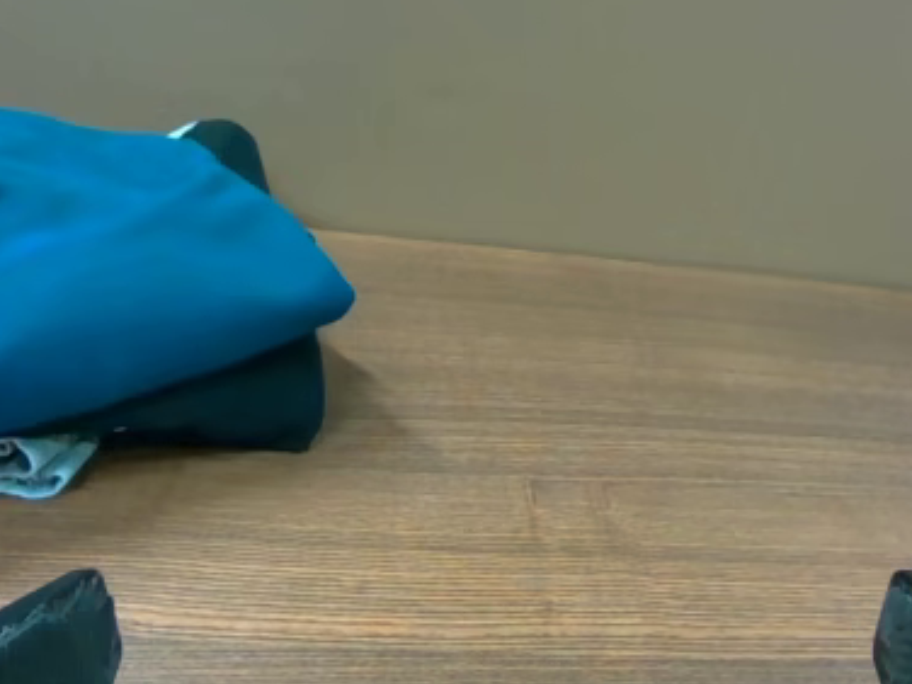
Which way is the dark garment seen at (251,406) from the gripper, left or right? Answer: The dark garment seen at (251,406)? left.
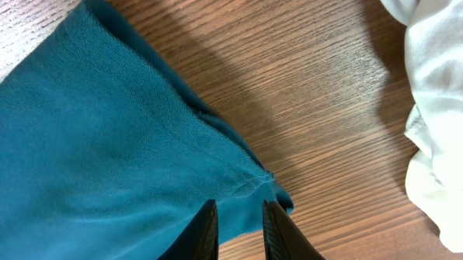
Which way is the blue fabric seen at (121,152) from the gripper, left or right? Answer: The blue fabric seen at (121,152)? left.
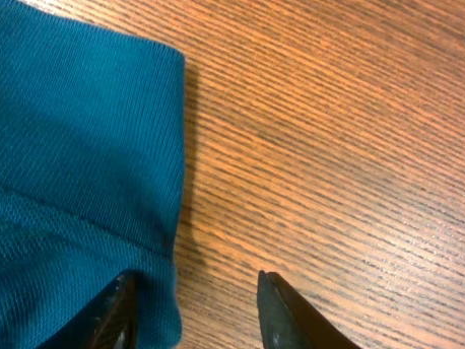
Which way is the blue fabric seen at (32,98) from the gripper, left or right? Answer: The blue fabric seen at (32,98)? left.
